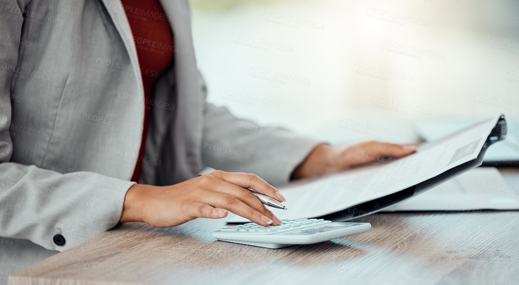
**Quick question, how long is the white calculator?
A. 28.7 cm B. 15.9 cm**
B.

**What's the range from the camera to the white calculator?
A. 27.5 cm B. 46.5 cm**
B.

